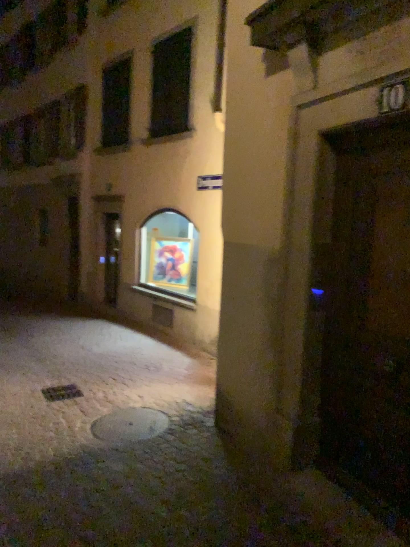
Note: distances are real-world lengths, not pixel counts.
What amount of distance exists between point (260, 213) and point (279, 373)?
126cm

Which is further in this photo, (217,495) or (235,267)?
(235,267)

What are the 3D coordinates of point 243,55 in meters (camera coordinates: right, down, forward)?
(0.33, -1.75, 3.81)

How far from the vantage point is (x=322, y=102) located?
9.53 feet

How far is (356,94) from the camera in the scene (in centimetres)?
265

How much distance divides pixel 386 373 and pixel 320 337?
505 mm

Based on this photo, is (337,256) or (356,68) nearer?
(356,68)

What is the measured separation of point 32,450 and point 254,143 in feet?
9.93

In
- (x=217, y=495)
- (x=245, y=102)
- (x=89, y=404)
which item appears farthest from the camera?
(x=89, y=404)

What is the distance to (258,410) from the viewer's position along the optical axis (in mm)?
3611

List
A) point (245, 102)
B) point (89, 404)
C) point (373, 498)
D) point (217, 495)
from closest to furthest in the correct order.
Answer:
point (373, 498) → point (217, 495) → point (245, 102) → point (89, 404)

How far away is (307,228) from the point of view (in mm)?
3027

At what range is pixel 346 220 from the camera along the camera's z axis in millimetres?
2969

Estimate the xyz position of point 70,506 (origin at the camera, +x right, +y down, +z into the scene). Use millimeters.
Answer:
(-837, 1495, 2875)

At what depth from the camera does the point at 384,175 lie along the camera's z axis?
8.78 feet

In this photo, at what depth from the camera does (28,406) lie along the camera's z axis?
459 centimetres

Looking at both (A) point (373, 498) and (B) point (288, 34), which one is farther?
(B) point (288, 34)

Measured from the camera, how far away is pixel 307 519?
277 centimetres

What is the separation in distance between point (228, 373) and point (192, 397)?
3.31 ft

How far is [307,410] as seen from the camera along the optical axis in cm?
319

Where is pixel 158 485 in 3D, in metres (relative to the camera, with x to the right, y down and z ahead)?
(-0.32, 1.49, 3.14)

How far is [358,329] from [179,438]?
1.86 metres

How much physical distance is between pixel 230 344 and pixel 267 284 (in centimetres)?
80
